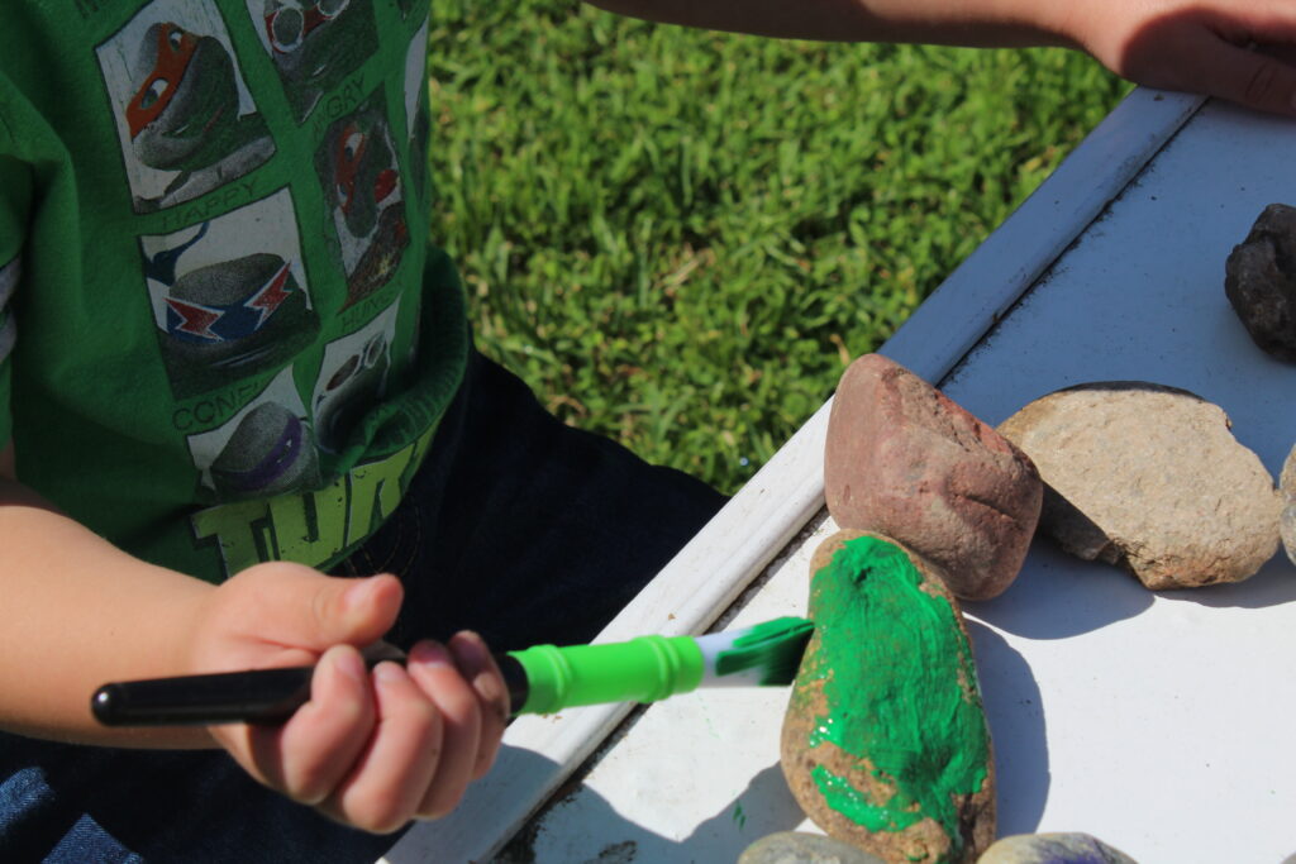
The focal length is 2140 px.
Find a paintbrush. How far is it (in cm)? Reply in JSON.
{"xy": [522, 673], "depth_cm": 51.3}
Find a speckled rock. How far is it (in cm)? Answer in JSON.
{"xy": [1149, 482], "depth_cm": 62.7}
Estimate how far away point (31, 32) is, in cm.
56.8
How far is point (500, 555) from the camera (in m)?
0.783
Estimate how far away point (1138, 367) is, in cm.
68.3
